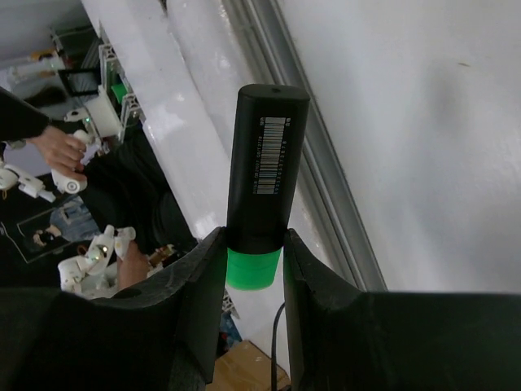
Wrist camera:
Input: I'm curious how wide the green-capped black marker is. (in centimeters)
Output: 2.4 cm
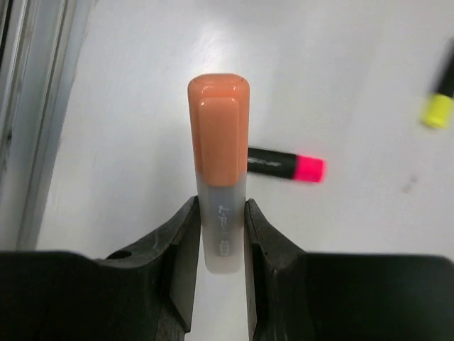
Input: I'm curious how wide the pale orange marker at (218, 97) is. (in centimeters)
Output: 2.2 cm
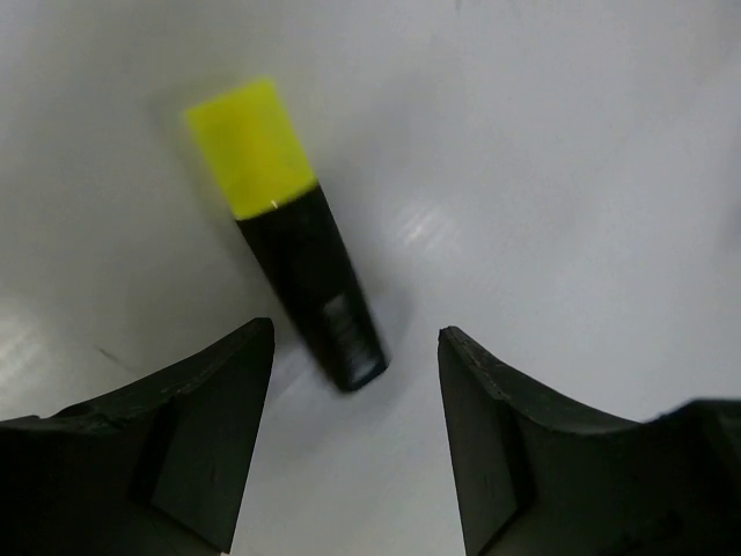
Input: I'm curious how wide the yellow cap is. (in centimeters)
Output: 2.6 cm
